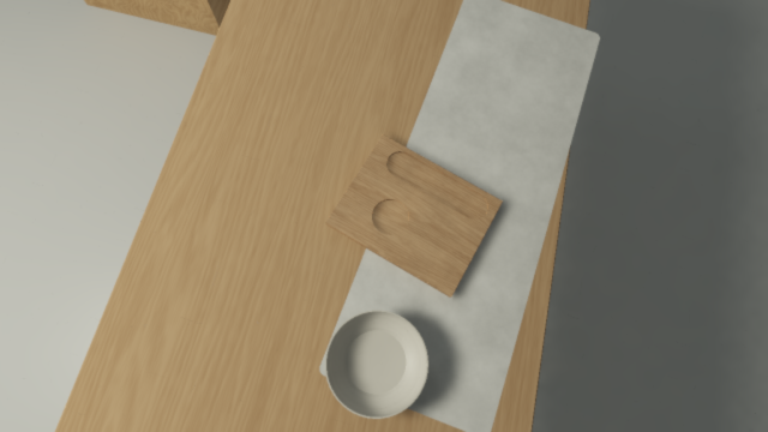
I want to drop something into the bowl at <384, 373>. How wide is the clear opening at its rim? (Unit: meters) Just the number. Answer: 0.12
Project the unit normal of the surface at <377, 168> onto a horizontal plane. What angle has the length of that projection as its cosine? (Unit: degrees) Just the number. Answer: 90
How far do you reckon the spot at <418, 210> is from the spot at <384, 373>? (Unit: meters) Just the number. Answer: 0.22
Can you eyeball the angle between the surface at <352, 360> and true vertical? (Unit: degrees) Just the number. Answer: 89
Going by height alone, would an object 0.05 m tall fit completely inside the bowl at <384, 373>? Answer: No
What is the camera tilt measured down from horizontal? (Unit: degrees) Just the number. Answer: 74
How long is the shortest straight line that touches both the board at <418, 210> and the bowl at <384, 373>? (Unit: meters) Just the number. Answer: 0.06
